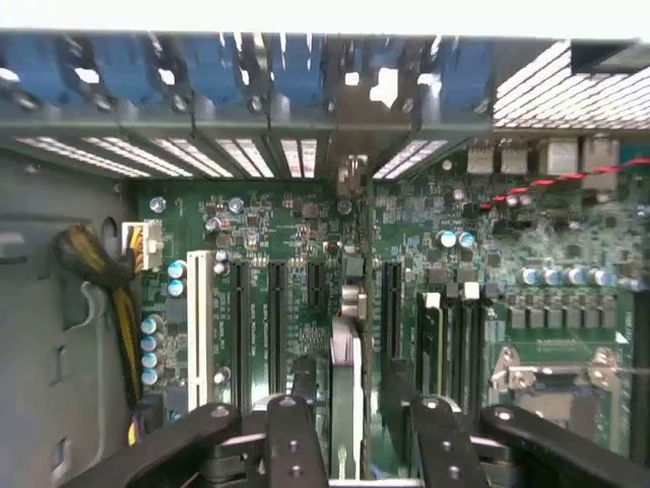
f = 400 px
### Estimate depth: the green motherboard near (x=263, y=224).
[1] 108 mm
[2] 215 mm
2

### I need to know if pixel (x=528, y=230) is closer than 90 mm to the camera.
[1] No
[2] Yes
1

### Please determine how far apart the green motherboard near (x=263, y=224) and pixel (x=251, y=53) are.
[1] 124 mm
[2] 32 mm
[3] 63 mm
1

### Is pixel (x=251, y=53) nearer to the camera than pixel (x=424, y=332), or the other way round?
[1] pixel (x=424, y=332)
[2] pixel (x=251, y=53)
2

